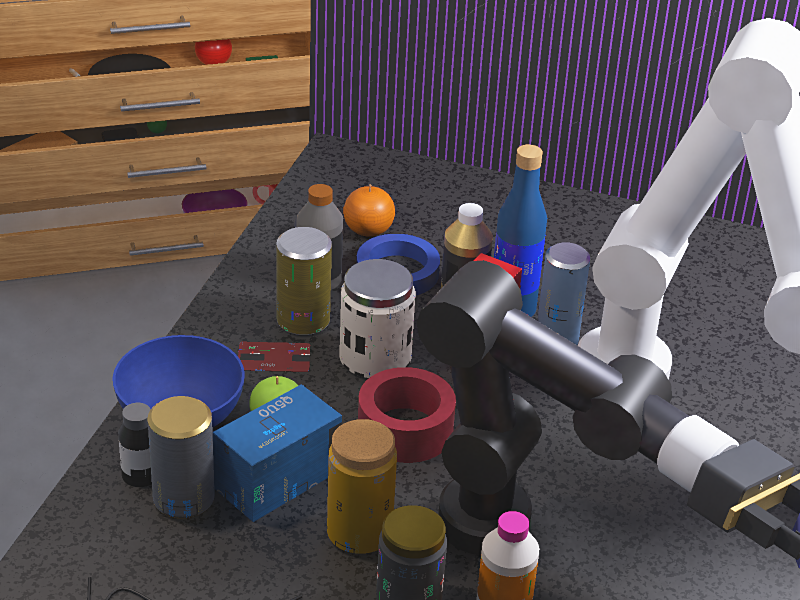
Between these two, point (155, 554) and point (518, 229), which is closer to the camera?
point (155, 554)

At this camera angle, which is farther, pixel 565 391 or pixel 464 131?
pixel 464 131

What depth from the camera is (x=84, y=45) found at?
118.28 inches

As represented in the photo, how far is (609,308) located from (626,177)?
41.6 centimetres

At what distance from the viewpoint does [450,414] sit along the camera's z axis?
178.9 centimetres

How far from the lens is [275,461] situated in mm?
1683

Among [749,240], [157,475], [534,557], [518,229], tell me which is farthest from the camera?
[749,240]

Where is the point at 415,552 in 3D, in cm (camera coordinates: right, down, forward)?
(1.5, 24.3, 154.5)

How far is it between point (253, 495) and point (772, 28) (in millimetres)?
723

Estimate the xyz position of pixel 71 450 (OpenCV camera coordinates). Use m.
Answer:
(-0.578, 0.265, 2.821)

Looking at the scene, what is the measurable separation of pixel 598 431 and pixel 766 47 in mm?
421

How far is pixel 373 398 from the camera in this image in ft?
5.922

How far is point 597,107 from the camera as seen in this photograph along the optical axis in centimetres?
217.7

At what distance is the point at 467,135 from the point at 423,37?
15.8cm

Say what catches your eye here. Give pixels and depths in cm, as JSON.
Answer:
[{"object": "can", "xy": [564, 289], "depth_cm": 189.8}, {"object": "box", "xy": [274, 452], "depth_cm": 167.6}]

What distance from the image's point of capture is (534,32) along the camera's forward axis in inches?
84.35

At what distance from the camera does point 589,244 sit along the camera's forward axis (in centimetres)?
215.1

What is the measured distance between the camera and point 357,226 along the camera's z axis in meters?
2.112
